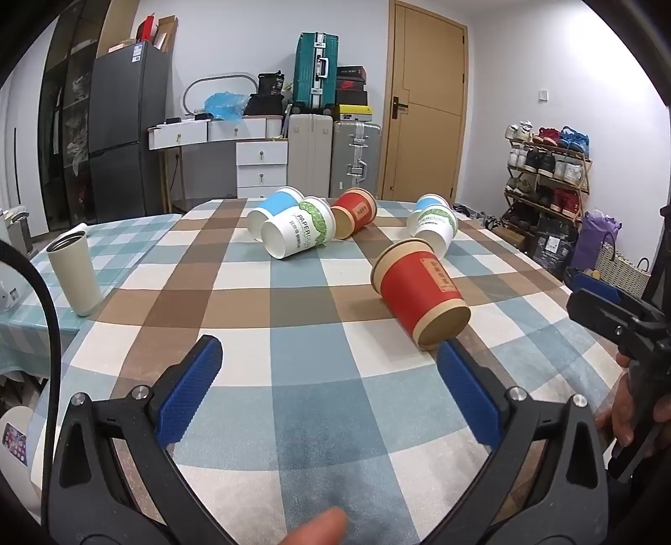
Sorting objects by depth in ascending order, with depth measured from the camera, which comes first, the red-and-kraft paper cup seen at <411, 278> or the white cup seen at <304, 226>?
The red-and-kraft paper cup
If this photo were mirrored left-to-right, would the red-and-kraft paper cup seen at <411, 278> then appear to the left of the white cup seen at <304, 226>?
Yes
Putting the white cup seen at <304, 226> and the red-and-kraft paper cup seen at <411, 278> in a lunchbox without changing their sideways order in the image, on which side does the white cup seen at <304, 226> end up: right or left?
Left
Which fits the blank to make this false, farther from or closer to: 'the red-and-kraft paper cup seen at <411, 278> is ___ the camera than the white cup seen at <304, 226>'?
Farther from
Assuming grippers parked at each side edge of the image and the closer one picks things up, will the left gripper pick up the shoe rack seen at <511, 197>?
No
